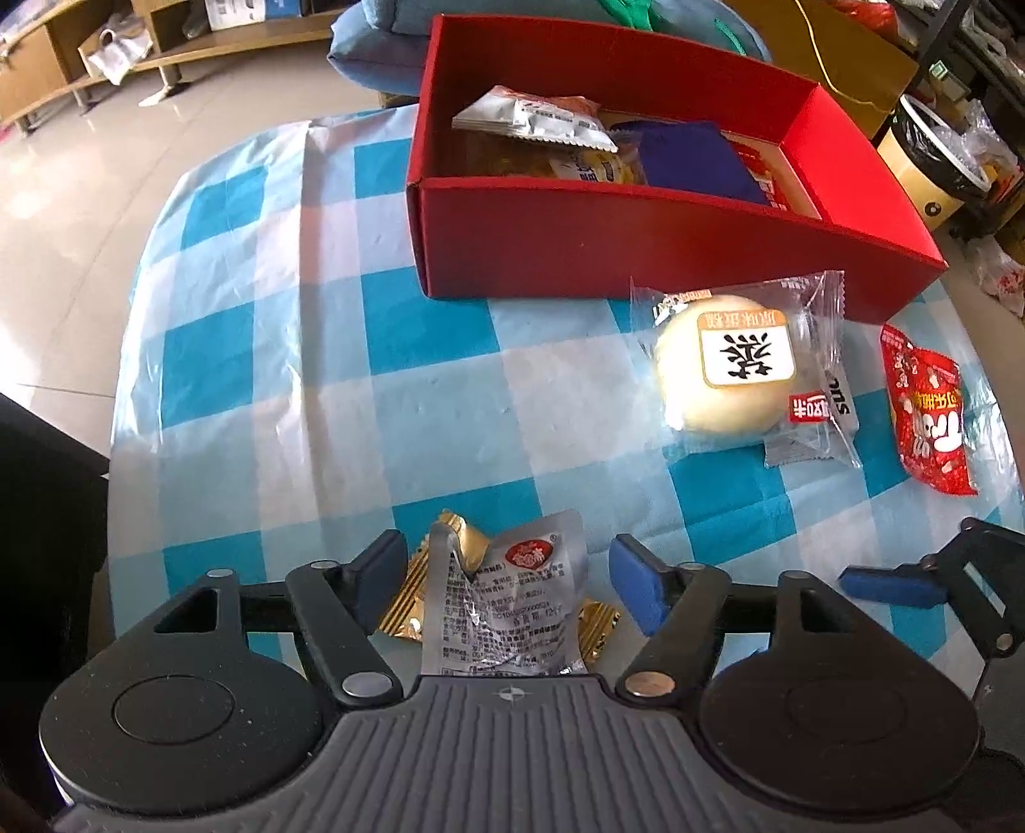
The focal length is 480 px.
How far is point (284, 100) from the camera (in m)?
0.64
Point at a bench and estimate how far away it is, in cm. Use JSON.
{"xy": [270, 411], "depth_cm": 18.3}
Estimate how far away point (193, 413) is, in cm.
18.1
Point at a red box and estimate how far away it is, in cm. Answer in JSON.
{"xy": [641, 238], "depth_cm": 17.4}
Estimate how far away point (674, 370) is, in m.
0.17
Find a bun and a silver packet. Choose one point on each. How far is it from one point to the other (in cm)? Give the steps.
Bun: pixel (737, 366), depth ≈ 15.5 cm
Silver packet: pixel (507, 609), depth ≈ 13.6 cm
Gap across the image ≈ 11.1 cm
Depth gap = 15.5 − 13.6 = 1.9 cm
Distance = √(gap across the image² + depth gap²) = √(11.1² + 1.9²) = 11.3 cm
